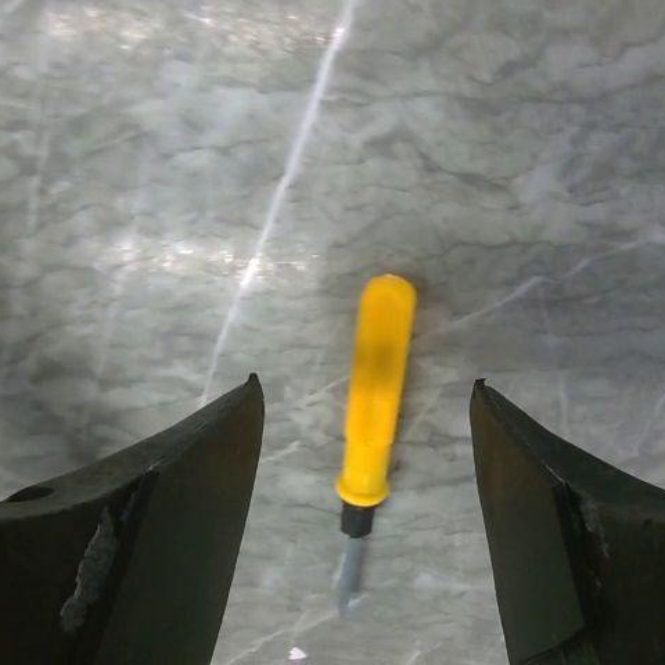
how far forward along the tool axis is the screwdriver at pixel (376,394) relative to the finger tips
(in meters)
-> 0.014 meters
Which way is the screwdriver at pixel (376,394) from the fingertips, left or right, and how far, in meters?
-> right by 0.003 meters
